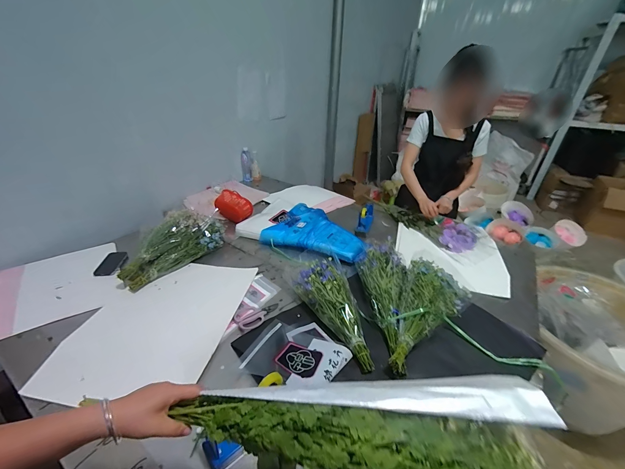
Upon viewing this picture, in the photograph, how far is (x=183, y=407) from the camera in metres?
0.425

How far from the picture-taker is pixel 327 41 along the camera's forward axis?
7.574 ft

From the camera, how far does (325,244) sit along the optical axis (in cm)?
122.5

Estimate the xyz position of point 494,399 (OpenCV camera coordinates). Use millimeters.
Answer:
(243, 221, 369)

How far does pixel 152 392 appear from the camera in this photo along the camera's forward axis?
0.420 meters

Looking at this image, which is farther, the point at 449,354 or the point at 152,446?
the point at 449,354

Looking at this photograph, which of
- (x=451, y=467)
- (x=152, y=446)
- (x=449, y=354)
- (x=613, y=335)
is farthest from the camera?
(x=613, y=335)

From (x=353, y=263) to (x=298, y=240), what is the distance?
27.1cm

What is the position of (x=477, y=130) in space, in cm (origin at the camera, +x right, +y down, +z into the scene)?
(84.7, -53.2, 141.7)

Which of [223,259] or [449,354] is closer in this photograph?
[449,354]

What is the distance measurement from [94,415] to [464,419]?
49.4 centimetres

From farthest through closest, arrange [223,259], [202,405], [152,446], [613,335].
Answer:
[613,335]
[223,259]
[152,446]
[202,405]

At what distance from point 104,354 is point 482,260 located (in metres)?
1.503

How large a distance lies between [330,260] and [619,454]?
167.9cm

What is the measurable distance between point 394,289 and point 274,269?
0.497 metres

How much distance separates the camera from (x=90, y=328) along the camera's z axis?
34.73 inches

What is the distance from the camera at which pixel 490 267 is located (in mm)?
1203

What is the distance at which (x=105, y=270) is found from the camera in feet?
3.505

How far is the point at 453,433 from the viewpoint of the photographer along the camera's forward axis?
13.96 inches

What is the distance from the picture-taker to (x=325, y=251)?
121.7 cm

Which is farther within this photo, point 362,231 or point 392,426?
point 362,231

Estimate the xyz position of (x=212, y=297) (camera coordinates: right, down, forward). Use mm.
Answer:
(-383, 243, 1055)

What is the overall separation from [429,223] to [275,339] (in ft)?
3.269
